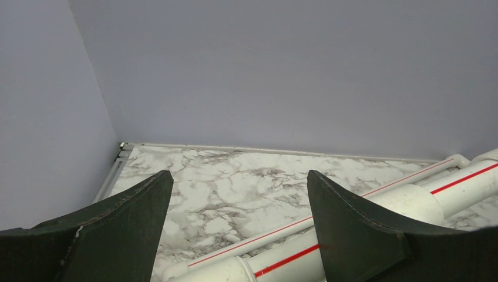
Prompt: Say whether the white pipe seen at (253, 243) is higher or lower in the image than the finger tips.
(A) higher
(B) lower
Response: B

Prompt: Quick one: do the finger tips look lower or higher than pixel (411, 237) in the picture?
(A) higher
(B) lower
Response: A

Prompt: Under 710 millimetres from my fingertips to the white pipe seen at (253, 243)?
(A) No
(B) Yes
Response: B

